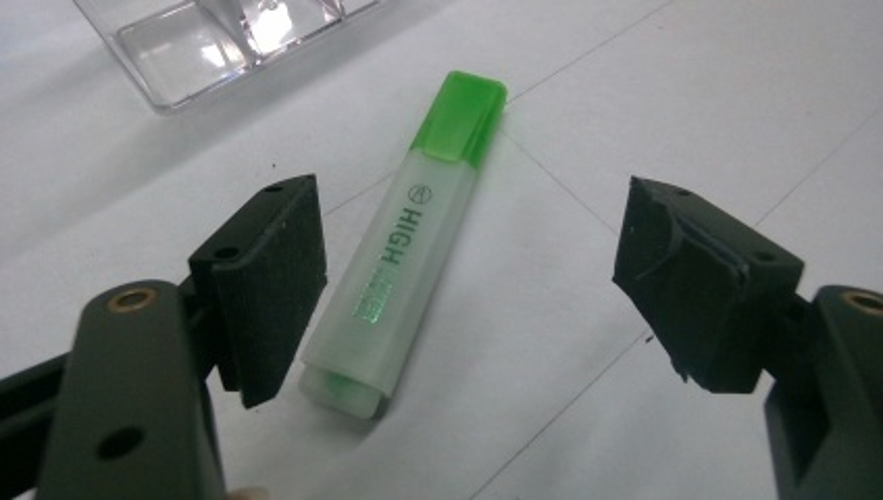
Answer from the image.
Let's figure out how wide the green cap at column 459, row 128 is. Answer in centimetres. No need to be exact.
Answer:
roughly 2cm
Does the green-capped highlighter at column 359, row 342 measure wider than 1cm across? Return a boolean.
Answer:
true
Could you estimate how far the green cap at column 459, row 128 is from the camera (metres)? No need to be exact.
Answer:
roughly 0.15m
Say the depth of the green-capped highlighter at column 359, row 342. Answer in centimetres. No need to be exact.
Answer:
roughly 12cm
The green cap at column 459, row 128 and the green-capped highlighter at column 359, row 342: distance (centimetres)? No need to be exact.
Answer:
roughly 8cm
